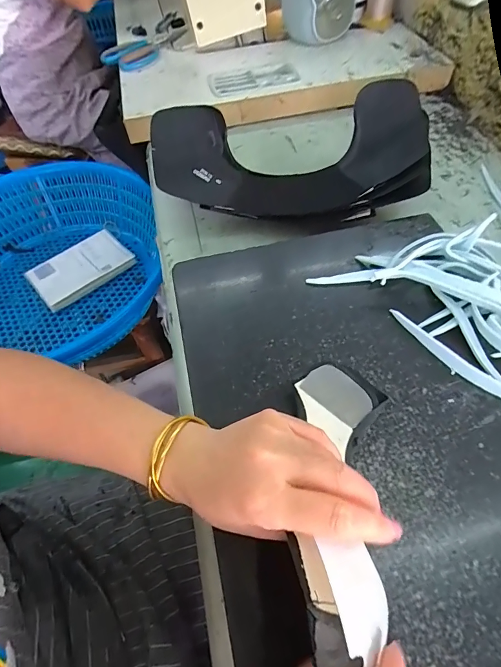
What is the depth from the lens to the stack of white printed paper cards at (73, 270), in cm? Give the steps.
Opposite edges: (37, 294), (124, 246)
Physical size parallel to the image plane ≈ 21.4 cm
Size in pixels = √((124 - 37)² + (294 - 246)²) = 99 px
Focal length ≈ 370 px
Distance = focal length × physical size / size in pixels = 370 × 21.4 / 99 = 80.0 cm
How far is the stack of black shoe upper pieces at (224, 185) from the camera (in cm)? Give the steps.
Opposite edges: (153, 175), (429, 139)
Physical size parallel to the image plane ≈ 32.9 cm
Size in pixels = √((429 - 153)² + (175 - 139)²) = 278 px
Distance = focal length × physical size / size in pixels = 370 × 32.9 / 278 = 43.8 cm
